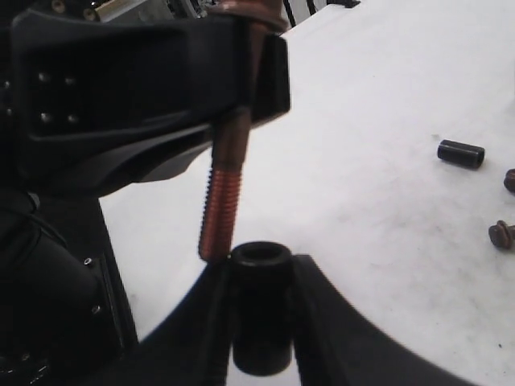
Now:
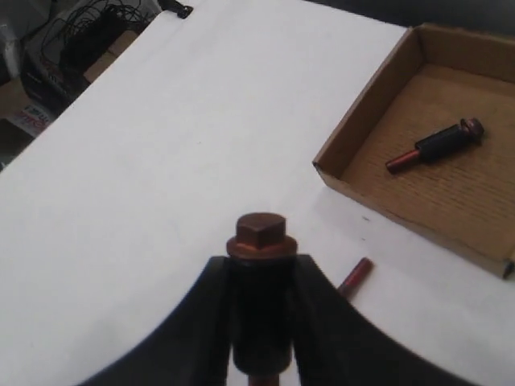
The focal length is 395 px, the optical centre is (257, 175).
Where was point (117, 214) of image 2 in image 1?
[290, 121]
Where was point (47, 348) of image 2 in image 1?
hidden
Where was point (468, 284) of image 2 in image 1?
out of view
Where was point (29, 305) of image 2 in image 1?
[199, 178]
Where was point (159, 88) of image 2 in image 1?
[331, 47]
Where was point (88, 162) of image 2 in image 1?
hidden
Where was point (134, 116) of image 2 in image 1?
[306, 64]
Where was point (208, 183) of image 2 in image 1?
[387, 101]
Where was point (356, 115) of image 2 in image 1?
out of view
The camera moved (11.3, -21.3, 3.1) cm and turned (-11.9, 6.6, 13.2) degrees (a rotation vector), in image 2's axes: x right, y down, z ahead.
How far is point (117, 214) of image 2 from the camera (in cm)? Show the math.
Same point in image 1: (290, 121)
Lens distortion: small
With the camera's turn undone = (290, 121) rotated by (11.9, -6.6, -13.2) degrees = (222, 33)
Parallax in y = 33 - 214 = -181 px
Pixels from centre = 33 - 175 = -142 px
Depth = (focal length * move down - pixels from centre * move ahead) / parallax = (395 * (-21.3) - (-142) * 3.1) / (-181) = (-8413.5 - (-440.2)) / (-181) = -7973.3 / (-181) = 44.1 cm
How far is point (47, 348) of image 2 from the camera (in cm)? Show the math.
Same point in image 1: hidden, so can't triangulate
Depth: about 39.2 cm
